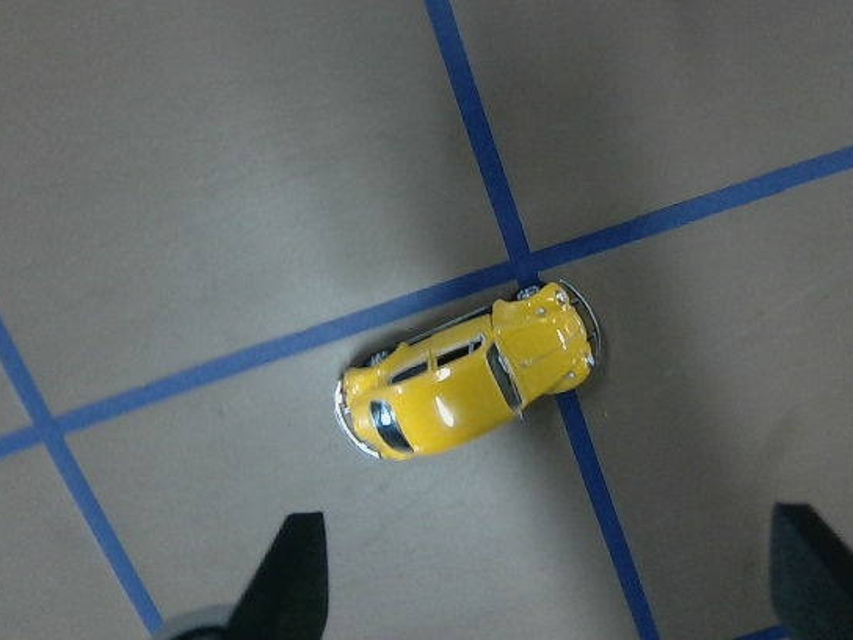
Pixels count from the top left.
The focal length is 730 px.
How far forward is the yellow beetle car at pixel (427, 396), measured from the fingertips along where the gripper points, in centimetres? about 14.7 centimetres
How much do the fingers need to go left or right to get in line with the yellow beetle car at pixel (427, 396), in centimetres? left 3.8 centimetres
